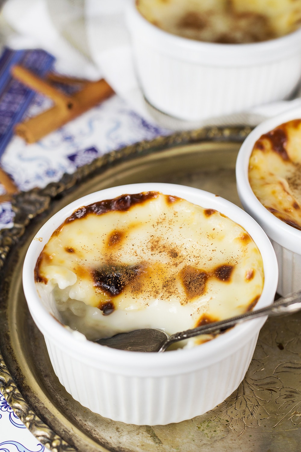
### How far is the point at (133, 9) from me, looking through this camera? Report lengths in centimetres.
38.2 centimetres.

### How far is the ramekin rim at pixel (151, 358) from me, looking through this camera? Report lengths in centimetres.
25.2 centimetres.

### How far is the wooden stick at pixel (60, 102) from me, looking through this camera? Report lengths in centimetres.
42.3 centimetres.

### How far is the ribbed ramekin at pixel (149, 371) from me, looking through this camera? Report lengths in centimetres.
25.4 centimetres.

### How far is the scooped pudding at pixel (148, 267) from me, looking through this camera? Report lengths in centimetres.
29.8 centimetres.

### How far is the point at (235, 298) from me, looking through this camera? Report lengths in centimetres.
27.8 centimetres.

